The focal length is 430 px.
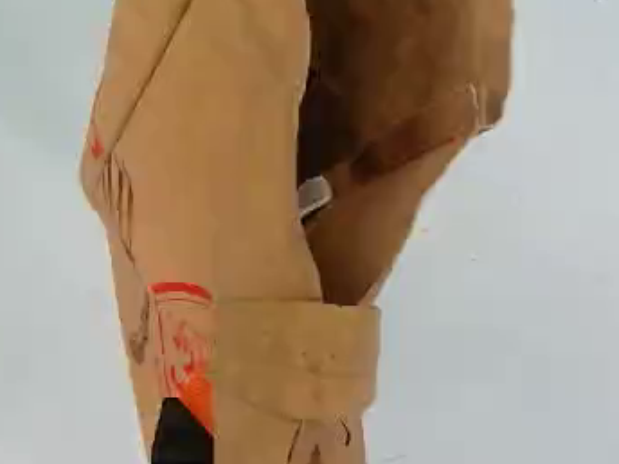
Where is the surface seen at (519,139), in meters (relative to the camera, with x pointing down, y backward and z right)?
(-0.138, -0.800, 0.323)

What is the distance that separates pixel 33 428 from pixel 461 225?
2.930 feet

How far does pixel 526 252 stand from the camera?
2.609 feet

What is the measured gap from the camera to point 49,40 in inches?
30.15

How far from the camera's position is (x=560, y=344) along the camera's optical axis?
0.79 meters

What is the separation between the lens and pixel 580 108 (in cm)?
80.7

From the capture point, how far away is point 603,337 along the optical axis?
79.8 centimetres

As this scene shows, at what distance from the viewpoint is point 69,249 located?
74.9cm

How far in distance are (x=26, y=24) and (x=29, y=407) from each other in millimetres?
725

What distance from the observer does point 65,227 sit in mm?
751

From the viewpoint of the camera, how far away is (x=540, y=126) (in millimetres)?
803

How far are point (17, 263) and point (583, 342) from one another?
3.359ft

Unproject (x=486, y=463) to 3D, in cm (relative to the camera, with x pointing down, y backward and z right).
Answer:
(41.6, -78.2, 31.7)

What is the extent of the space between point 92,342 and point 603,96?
952 millimetres
